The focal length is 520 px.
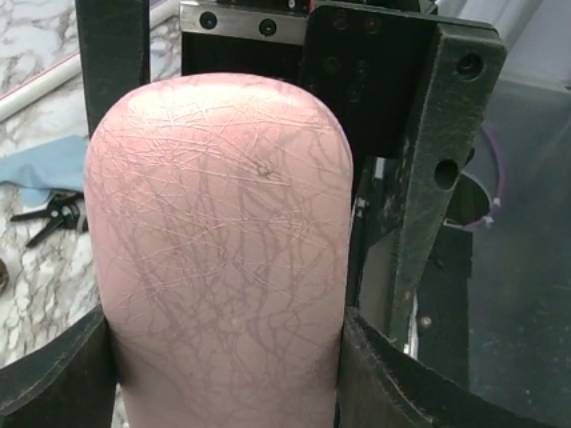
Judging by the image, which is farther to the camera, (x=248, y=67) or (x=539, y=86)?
(x=539, y=86)

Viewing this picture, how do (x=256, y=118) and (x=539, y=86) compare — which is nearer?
(x=256, y=118)

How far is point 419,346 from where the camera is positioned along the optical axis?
55.1 centimetres

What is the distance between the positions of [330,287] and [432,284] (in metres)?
0.505

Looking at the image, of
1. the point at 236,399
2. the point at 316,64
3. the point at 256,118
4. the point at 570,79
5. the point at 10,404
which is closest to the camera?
the point at 10,404

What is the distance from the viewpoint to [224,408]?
128mm

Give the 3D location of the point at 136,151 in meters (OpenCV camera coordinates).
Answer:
(-0.030, -0.013, 0.106)

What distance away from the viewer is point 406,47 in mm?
173

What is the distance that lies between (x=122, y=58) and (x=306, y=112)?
0.269ft

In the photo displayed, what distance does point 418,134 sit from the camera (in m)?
0.168

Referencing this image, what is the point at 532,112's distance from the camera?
2.607 feet

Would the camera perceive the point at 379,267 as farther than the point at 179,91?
Yes

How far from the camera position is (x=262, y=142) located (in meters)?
0.106

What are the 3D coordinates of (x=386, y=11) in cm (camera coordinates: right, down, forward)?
(3.1, -6.3, 17.0)

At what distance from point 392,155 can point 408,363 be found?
0.344ft

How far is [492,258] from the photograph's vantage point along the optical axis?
0.630 meters

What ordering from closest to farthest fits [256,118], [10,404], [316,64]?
[10,404], [256,118], [316,64]

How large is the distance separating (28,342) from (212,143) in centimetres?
48.7

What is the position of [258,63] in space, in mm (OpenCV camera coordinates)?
(-10, -53, 189)

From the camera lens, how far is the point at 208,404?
0.418 ft

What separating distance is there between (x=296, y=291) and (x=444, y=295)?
0.509 m

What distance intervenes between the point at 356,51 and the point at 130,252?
0.339ft

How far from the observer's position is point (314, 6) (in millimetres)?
173
